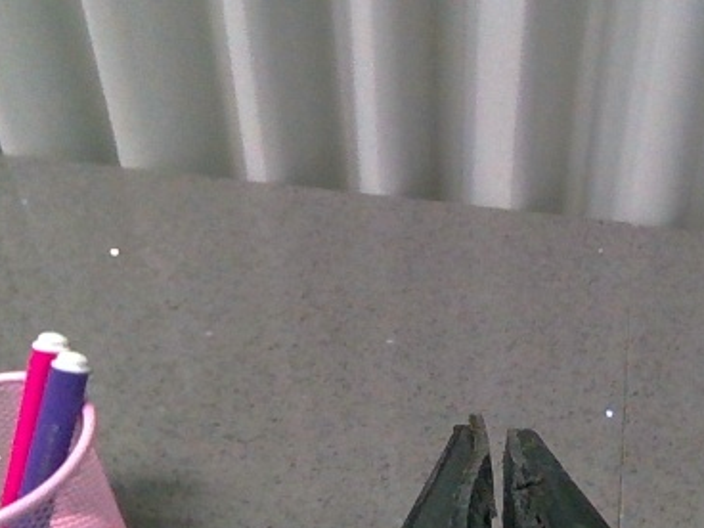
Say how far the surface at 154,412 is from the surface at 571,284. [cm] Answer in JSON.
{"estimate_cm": 30.3}
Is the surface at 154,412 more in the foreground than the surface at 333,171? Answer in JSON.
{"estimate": true}
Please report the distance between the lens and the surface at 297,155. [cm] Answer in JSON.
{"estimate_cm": 73.1}
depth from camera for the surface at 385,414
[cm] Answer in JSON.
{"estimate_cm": 44.6}
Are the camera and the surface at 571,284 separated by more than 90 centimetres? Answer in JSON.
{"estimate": false}
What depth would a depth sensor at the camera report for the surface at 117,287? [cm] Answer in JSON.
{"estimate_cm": 58.7}
